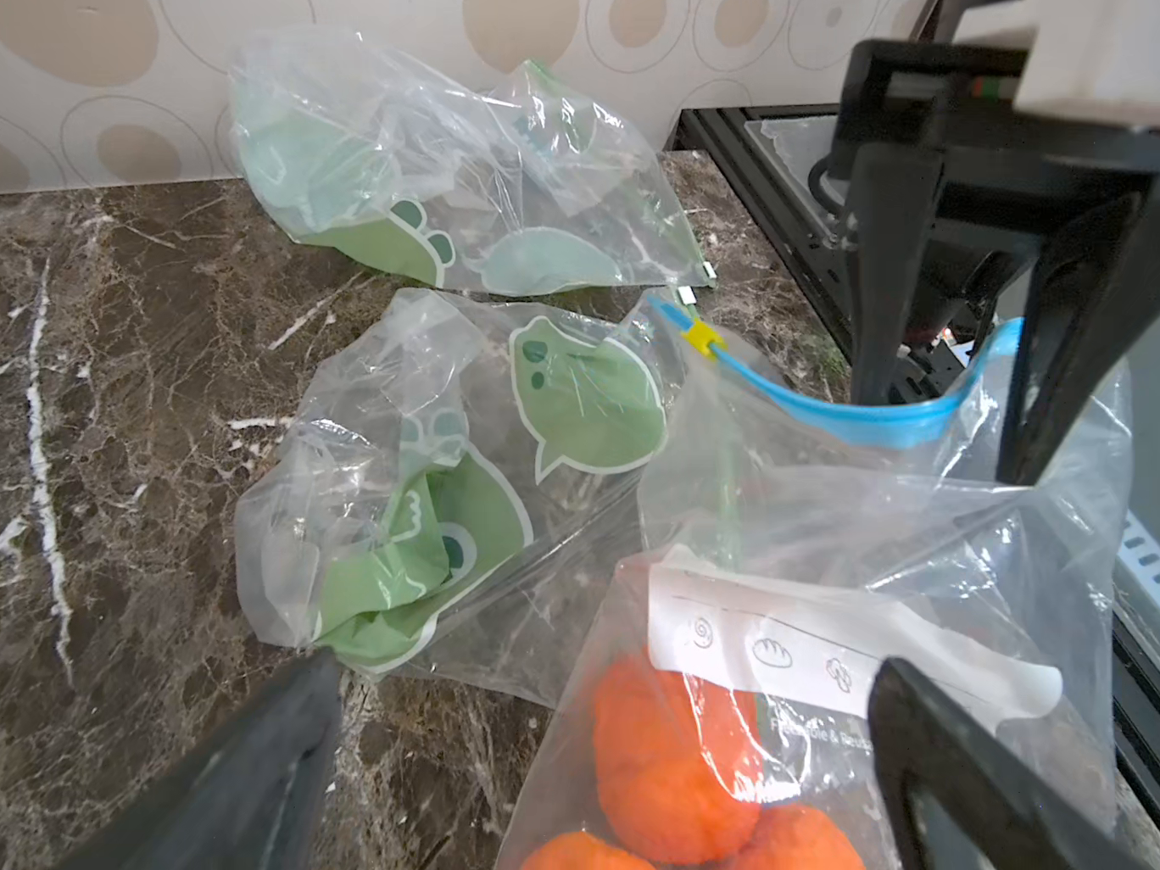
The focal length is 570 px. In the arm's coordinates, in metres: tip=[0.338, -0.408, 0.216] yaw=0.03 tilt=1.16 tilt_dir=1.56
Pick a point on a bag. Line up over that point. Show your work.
Bag: pixel (507, 194)
Going straight down, the gripper lands at: (556, 792)
Gap right in the picture ≈ -0.052 m
Gap up in the picture ≈ 0.314 m
Picture right, in the arm's axes = (cos(yaw), sin(yaw)) = (cos(0.03), sin(0.03)) = (1.000, 0.030)
Picture up, in the arm's axes = (-sin(yaw), cos(yaw)) = (-0.030, 1.000)
Move = gap right × picture right + gap up × picture up = -0.052 × (1.000, 0.030) + 0.314 × (-0.030, 1.000) = (-0.061, 0.312) m
Target = tip + move = (0.338, -0.408) + (-0.061, 0.312) = (0.277, -0.096) m
Distance to move = √((-0.061)² + 0.312²) = 0.318 m
Lined up to begin with (within 0.02 m)? 0.318 ≥ 0.02, so no
